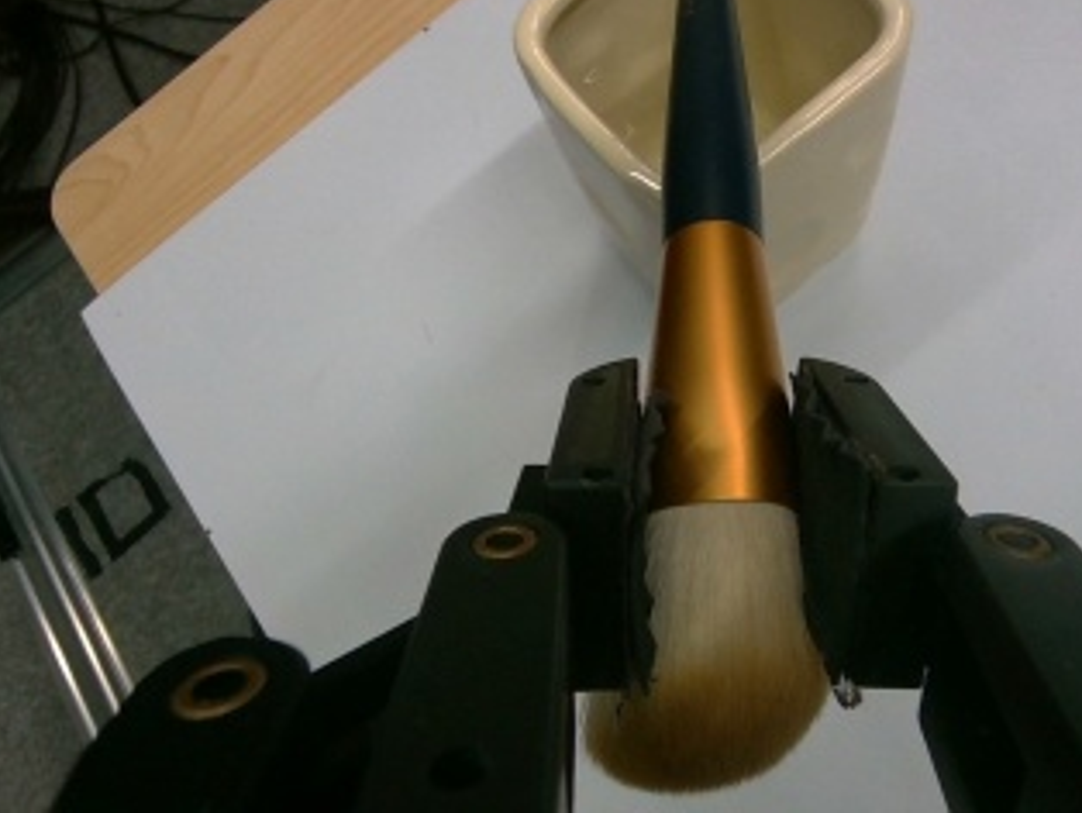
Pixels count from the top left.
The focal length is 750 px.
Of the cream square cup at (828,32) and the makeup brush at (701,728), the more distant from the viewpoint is the cream square cup.
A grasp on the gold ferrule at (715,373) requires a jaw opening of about 18 mm.
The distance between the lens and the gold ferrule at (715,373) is 99 mm.
